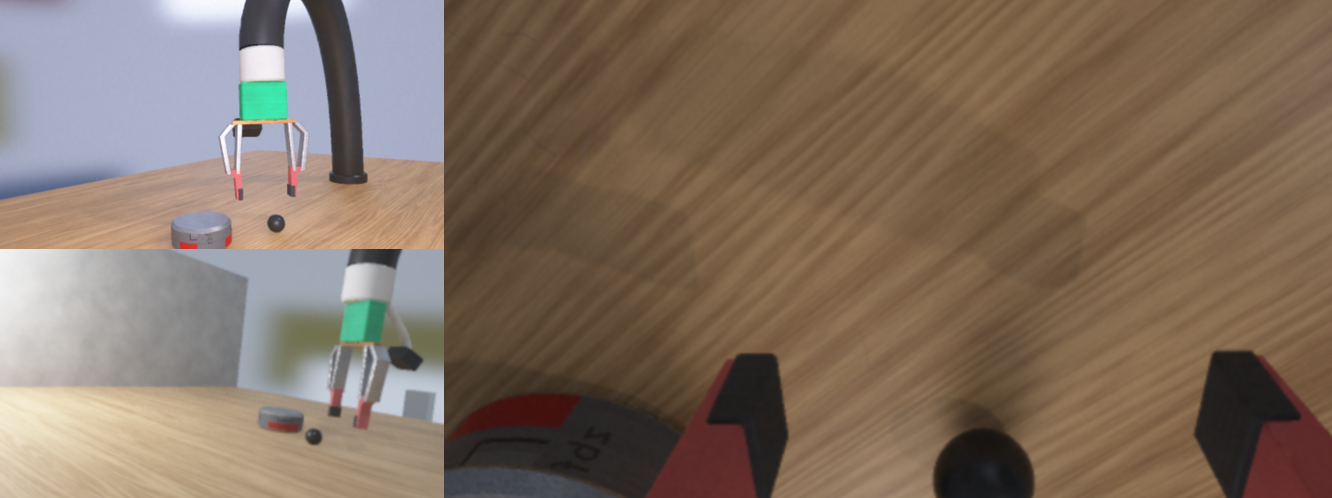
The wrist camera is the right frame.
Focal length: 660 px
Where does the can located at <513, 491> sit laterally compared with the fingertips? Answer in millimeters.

The left/right gap between the gripper fingers and the can located at <513, 491> measures 107 mm left.

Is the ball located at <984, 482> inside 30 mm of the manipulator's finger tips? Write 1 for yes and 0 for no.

0

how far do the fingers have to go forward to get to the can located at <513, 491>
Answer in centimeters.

Only counting the approach direction, the can located at <513, 491> is forward of the fingertip plane by 0.8 cm.

